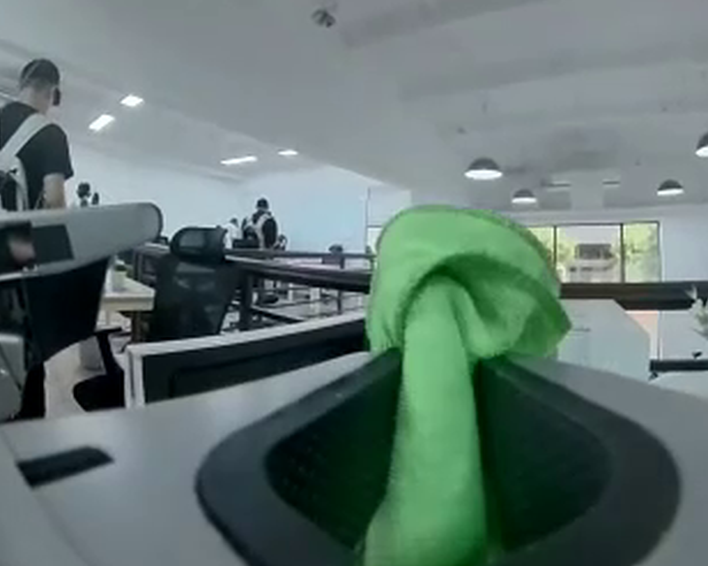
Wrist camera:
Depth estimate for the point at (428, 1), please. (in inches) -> It's roughly 109 inches from the lens.
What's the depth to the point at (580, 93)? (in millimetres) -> 3687 millimetres.
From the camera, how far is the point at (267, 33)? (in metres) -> Maybe 3.43 metres.
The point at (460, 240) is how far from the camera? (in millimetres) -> That's 101 millimetres.
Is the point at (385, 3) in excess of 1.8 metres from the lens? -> Yep.
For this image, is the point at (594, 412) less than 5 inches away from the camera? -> Yep.
